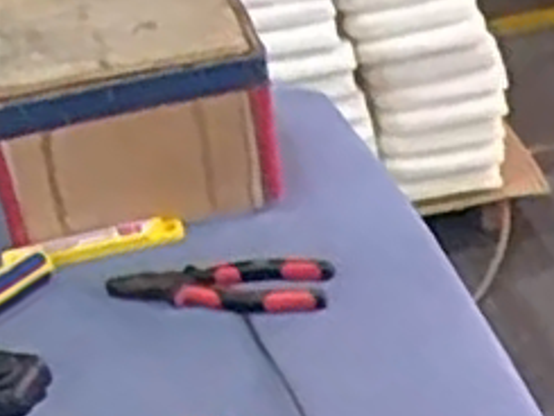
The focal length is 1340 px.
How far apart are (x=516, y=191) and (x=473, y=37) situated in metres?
0.332

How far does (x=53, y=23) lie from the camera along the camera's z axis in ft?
3.495

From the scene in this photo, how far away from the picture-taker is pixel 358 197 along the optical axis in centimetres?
99.9

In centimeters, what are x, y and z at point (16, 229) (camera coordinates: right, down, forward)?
(-18.9, 1.6, 97.5)

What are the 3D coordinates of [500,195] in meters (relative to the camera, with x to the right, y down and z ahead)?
(0.383, -0.021, 2.299)

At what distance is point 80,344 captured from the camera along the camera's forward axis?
0.888 meters

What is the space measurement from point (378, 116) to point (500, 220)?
312 mm

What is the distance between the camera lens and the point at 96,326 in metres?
0.908

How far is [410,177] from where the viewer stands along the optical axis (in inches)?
85.10

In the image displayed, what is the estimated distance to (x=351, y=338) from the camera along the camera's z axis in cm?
87.3

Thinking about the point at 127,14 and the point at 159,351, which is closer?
the point at 159,351

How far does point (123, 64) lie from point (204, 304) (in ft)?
0.647

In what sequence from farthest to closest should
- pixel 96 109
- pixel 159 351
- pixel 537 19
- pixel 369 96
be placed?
1. pixel 537 19
2. pixel 369 96
3. pixel 96 109
4. pixel 159 351

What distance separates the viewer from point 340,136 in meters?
1.063

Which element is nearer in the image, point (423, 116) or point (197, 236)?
point (197, 236)

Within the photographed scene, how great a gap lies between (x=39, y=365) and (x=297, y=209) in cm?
24.4

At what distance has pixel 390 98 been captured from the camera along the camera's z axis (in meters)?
2.120

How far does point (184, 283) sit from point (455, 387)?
21.5 cm

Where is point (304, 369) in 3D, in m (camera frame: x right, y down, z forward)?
(0.017, 0.103, 0.850)

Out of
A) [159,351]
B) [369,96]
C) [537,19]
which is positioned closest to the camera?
[159,351]

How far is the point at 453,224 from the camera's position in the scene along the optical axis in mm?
2221

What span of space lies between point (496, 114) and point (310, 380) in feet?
4.673
